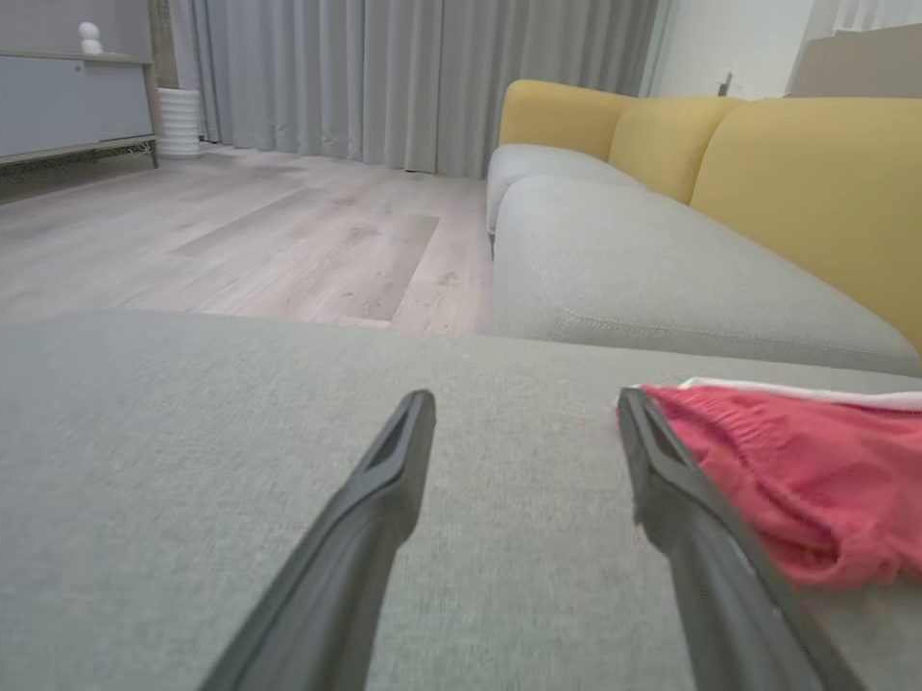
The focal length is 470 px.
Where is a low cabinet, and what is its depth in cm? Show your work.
Pixel: (24, 107)
Endpoints: (34, 52), (34, 158)
Size in the image = 158 - 52 = 106 px
Actual size: about 37.3 cm
Distance from the camera = focal length * actual size / size in the image = 470 * 37.3 / 106 = 165.4 cm
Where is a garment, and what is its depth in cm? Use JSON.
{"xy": [879, 480], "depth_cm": 21.1}
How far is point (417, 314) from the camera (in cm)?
127.4
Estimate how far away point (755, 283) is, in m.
0.665
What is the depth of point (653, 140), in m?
1.928
